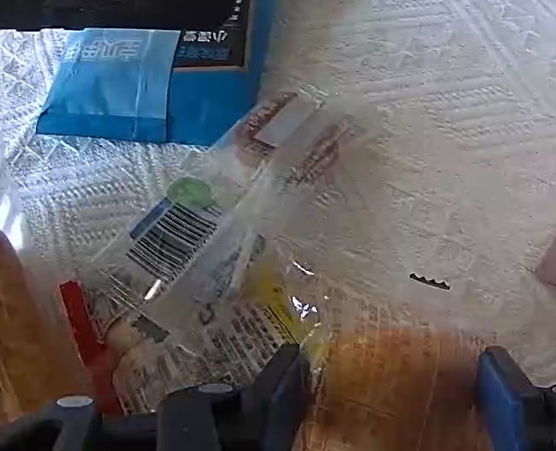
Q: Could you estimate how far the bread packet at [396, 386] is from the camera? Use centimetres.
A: 12.9 cm.
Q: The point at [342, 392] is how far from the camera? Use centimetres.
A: 13.1 cm.
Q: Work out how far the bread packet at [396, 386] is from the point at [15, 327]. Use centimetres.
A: 12.4 cm.
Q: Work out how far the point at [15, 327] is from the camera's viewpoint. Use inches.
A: 7.5 in.
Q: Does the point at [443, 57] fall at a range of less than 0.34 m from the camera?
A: Yes.
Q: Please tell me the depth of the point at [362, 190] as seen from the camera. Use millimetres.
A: 225 mm.
